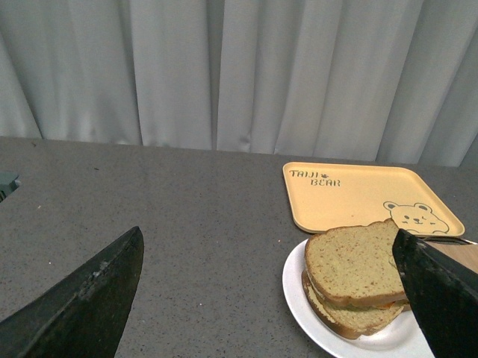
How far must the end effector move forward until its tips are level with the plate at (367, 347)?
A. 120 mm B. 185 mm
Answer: A. 120 mm
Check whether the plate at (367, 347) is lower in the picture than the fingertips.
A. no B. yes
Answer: B. yes
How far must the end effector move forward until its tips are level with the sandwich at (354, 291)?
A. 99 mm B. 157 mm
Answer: B. 157 mm
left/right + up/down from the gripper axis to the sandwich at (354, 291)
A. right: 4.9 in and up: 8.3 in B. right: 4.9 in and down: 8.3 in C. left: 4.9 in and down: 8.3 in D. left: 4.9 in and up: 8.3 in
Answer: B. right: 4.9 in and down: 8.3 in
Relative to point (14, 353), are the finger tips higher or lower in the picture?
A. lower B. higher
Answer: B. higher
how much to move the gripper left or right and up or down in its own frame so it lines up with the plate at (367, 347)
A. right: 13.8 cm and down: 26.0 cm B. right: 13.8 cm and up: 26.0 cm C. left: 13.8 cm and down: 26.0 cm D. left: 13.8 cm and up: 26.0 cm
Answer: A. right: 13.8 cm and down: 26.0 cm
